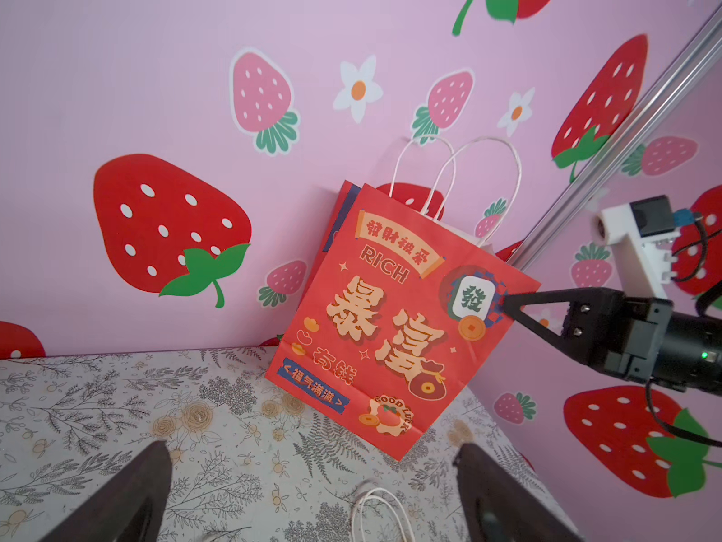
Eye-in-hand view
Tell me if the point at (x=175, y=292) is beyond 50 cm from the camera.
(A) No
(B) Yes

A

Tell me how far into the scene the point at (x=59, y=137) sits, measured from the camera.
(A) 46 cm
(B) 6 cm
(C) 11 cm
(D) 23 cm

D

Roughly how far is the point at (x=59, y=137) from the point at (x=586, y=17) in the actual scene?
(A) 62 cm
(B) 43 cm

A

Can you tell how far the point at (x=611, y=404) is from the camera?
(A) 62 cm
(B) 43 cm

A

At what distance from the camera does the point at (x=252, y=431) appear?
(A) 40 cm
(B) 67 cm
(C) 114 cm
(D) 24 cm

A

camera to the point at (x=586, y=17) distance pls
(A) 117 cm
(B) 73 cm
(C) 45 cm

C

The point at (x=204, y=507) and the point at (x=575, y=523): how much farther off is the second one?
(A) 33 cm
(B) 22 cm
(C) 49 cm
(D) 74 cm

A

